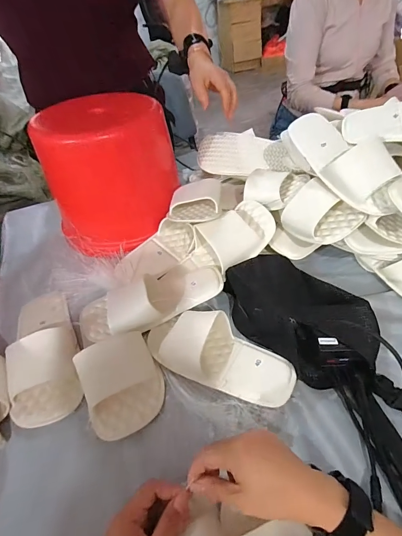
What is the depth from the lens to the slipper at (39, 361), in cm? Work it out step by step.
Edge pixels: (36, 297), (48, 425)
Actual size across the view ~ 19.5 cm
Size in pixels = sqrt((48 - 36)**2 + (425 - 297)**2) = 129 px
Focal length ~ 320 px
Depth = focal length * actual size / size in pixels = 320 * 19.5 / 129 = 48.4 cm
